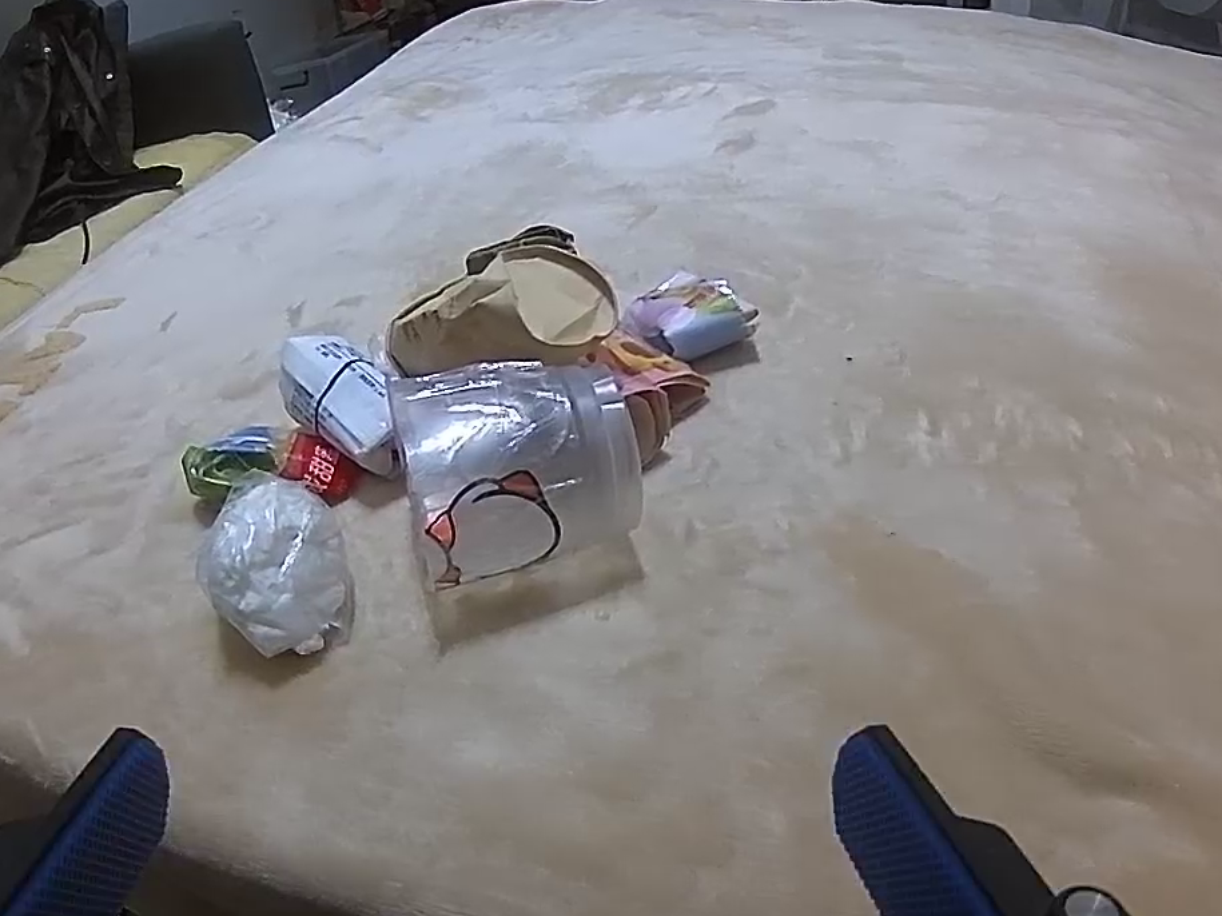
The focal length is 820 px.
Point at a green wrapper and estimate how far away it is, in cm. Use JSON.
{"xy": [223, 461], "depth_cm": 32.3}
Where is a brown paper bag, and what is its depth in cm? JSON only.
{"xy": [502, 309], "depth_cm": 26.7}
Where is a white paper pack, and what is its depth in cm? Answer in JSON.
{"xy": [335, 389], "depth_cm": 32.5}
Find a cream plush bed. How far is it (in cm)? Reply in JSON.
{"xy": [1037, 294], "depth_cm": 36.3}
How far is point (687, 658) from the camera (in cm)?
24.2
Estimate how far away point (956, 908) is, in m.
0.071
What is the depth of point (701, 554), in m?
0.273
